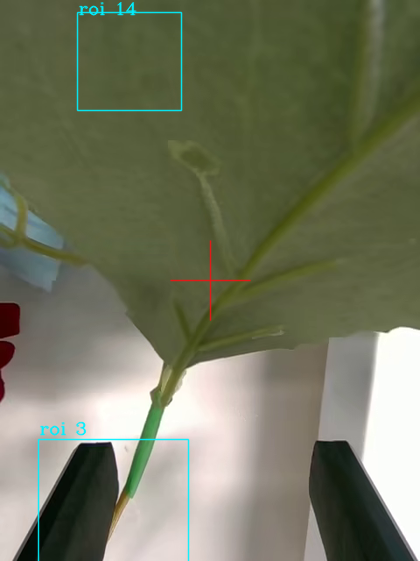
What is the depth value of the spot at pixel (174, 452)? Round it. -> 14 centimeters
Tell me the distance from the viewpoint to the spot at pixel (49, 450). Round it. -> 13 centimeters
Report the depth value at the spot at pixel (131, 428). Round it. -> 13 centimeters
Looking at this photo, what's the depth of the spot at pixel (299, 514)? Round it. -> 15 centimeters
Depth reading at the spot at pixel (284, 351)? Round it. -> 14 centimeters
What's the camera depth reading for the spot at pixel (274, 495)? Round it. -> 15 centimeters
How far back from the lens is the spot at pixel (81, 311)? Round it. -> 12 centimeters
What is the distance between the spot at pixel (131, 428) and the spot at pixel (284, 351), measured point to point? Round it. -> 7 centimeters
